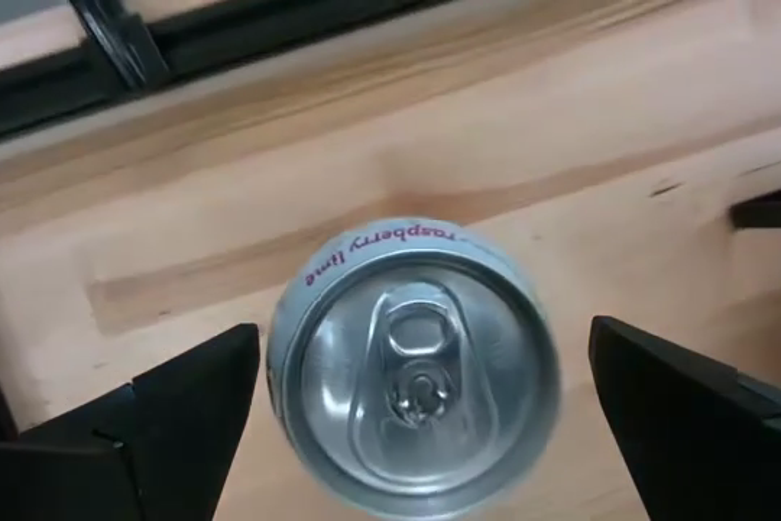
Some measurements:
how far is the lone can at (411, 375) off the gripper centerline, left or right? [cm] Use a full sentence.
The left/right gap between the gripper fingers and the lone can at (411, 375) measures 0.1 centimetres to the left.
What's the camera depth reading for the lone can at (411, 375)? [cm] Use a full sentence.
The lone can at (411, 375) has a depth from the camera of 10.2 centimetres.
